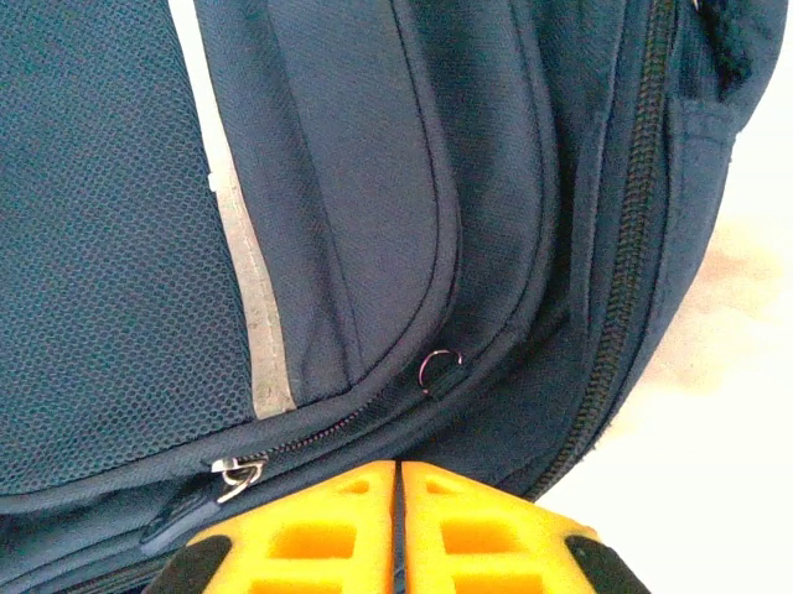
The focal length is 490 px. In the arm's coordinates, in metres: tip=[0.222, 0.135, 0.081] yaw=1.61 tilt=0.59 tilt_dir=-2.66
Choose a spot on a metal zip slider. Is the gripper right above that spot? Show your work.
Metal zip slider: pixel (238, 473)
Spot straight below the gripper: (433, 450)
Offset right in the picture ≈ -0.044 m
Offset up in the picture ≈ -0.004 m
Picture right, in the arm's axes = (cos(yaw), sin(yaw)) = (cos(1.61), sin(1.61)) = (-0.039, 0.999)
Picture up, in the arm's axes = (-sin(yaw), cos(yaw)) = (-0.999, -0.039)
Move = offset right × picture right + offset up × picture up = -0.044 × (-0.039, 0.999) + (-0.004) × (-0.999, -0.039) = (0.006, -0.044) m
Goal = tip + move = (0.222, 0.135) + (0.006, -0.044) = (0.228, 0.091) m
Distance to move = √(0.006² + (-0.044)²) = 0.044 m
Lined up (within 0.02 m)? 0.044 ≥ 0.02, so no
